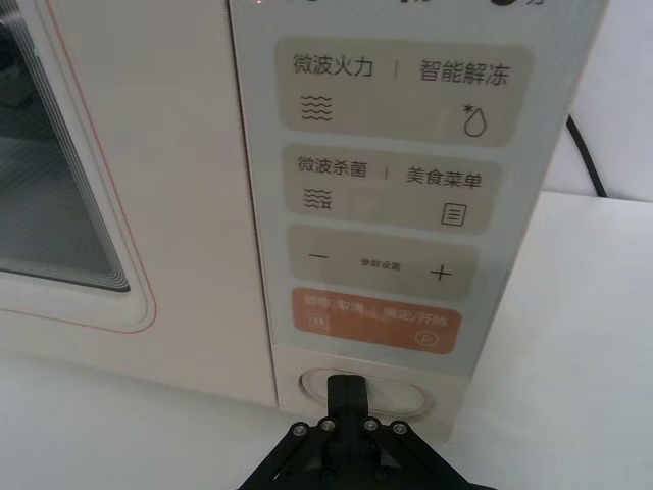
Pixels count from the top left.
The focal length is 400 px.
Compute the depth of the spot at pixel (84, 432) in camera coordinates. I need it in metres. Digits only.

0.202

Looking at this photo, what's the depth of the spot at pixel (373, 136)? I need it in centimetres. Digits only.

10.2

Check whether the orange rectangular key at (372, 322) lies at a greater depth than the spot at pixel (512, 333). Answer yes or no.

No

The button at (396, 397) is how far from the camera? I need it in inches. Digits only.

6.6

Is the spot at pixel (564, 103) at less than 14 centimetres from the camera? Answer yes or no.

Yes

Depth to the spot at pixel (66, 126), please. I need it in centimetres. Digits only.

12.2

